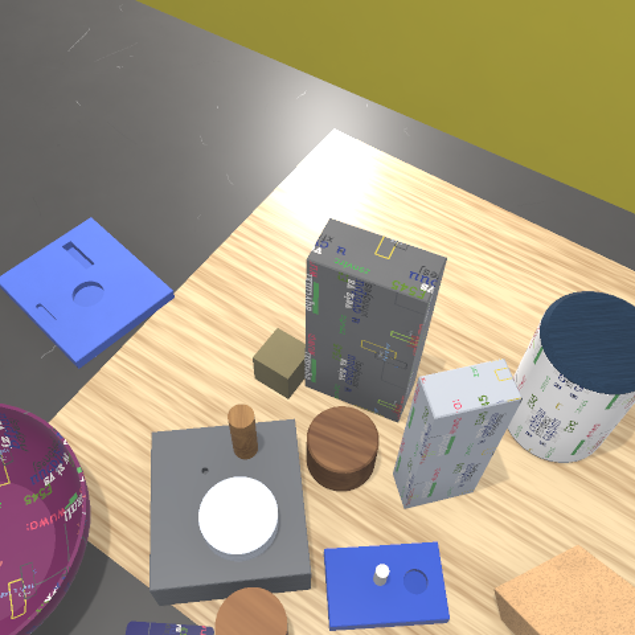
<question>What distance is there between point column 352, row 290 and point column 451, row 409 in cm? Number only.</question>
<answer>9.1</answer>
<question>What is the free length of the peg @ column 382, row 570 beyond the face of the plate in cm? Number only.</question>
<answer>1.9</answer>
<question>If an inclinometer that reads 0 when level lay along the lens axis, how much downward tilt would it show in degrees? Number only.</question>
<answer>56</answer>
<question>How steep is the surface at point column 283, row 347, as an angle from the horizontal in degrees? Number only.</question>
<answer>0</answer>
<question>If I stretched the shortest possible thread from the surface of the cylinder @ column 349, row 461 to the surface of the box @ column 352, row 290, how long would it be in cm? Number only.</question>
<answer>1.8</answer>
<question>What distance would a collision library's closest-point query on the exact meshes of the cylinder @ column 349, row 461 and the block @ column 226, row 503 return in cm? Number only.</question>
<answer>0.6</answer>
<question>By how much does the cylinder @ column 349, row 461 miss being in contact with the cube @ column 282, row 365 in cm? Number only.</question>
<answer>3.6</answer>
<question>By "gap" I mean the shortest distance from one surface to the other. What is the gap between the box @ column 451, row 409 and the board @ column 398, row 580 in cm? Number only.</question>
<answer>2.6</answer>
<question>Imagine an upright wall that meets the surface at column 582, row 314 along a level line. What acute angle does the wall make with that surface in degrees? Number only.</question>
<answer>90</answer>
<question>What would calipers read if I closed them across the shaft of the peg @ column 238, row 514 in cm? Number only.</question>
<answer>4.8</answer>
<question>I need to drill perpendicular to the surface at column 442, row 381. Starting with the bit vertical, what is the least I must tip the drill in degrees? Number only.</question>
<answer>0</answer>
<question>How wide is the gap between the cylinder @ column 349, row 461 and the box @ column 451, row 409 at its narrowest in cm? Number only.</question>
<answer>1.3</answer>
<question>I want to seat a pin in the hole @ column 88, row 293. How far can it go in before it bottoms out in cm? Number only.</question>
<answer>0.6</answer>
